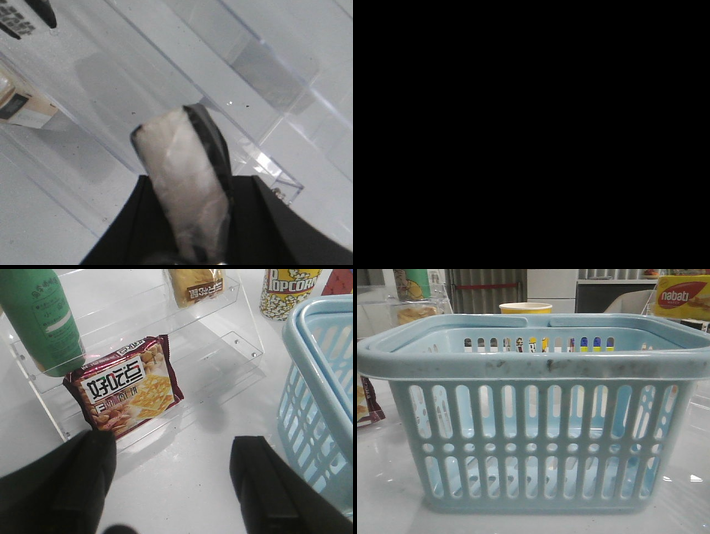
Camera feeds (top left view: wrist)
The maximum extent of the tissue @ 183,168 is roughly 4.6cm.
To fit around the tissue @ 183,168, the fingers should spread 2.5cm.
The tissue @ 183,168 appears at a camera distance of 9.4cm.
